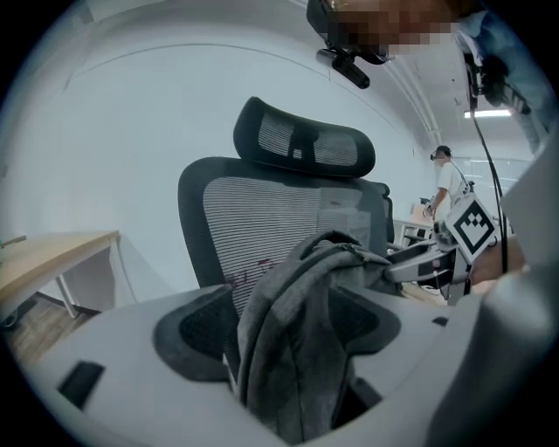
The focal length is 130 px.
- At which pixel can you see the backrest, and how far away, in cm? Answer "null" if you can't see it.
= (261, 218), 23 cm
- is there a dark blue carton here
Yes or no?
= No.
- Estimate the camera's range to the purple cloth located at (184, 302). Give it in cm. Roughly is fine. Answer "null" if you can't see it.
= null
